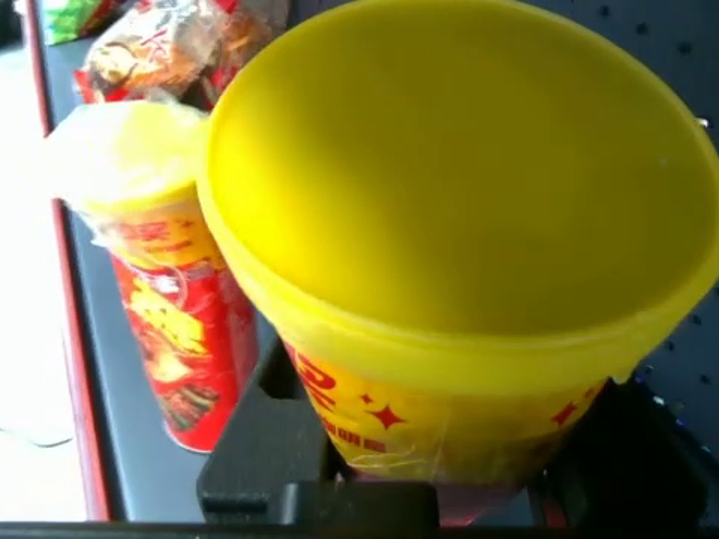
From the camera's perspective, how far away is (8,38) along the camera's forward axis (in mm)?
2520

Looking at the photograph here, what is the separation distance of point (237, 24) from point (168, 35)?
76 millimetres

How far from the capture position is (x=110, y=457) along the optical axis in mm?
322

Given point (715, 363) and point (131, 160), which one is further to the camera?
point (715, 363)

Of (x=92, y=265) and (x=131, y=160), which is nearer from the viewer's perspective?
(x=131, y=160)

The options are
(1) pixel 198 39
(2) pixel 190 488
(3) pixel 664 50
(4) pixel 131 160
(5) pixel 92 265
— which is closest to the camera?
(4) pixel 131 160

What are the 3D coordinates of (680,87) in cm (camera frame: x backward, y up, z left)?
(-23.8, 9.2, -16.3)

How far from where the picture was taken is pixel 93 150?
188mm

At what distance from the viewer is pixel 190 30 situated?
1.787 feet

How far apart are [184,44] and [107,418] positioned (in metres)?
0.415

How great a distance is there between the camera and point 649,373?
12.04 inches

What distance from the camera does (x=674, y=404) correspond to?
29.5 centimetres

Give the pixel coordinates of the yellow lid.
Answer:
[465, 195]

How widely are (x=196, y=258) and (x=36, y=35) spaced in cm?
76.3

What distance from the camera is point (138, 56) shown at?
55.8 centimetres

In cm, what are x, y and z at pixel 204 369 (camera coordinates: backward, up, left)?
(-25.8, -5.2, 8.0)

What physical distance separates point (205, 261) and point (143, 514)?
0.190 meters

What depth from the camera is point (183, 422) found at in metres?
0.298
